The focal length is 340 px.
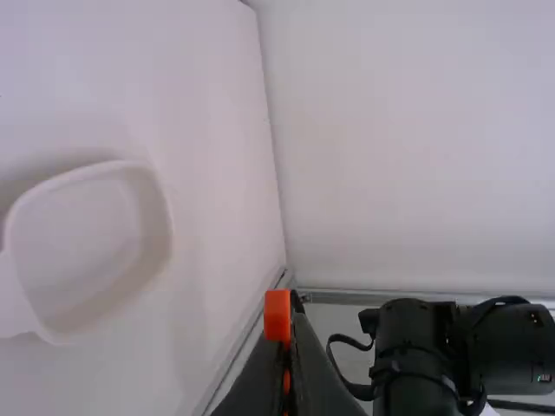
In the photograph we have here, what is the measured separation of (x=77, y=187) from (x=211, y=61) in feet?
1.21

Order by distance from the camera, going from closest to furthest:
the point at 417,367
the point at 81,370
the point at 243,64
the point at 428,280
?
the point at 417,367, the point at 81,370, the point at 243,64, the point at 428,280

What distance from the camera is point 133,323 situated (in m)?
0.40

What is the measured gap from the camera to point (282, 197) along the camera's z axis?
963 millimetres

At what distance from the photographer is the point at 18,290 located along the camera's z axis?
0.788 feet

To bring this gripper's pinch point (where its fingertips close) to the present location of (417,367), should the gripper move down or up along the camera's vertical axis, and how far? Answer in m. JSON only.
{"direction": "down", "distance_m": 0.076}

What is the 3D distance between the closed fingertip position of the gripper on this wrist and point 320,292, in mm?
914

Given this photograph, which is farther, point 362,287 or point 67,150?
point 362,287

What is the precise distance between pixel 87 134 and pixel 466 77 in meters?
0.77

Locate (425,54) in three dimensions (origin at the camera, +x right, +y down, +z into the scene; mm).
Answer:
(318, -357, 762)

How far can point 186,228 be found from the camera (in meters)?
0.51

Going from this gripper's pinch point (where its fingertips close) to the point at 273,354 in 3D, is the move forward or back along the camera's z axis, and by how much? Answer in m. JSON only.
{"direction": "back", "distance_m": 0.024}

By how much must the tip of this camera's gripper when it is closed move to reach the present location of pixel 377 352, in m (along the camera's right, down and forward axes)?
(0.071, 0.074, 0.164)

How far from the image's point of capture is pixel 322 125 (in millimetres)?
872

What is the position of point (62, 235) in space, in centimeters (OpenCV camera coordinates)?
(-20.8, 2.2, 31.4)

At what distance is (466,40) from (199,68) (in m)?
0.58

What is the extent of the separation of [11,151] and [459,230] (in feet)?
2.96

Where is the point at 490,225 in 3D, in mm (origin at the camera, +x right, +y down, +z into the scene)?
(516, 36, 844)

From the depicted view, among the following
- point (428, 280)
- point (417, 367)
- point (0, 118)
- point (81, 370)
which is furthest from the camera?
point (428, 280)

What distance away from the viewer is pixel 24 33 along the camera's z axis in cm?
28.7

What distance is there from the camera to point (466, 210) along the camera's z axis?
2.775 feet

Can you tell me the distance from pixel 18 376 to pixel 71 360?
0.05 metres

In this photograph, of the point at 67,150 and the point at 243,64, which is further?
the point at 243,64

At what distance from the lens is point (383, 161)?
0.86 metres

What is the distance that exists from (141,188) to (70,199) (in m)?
0.08

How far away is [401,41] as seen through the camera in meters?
0.77

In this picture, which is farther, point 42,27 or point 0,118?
point 42,27
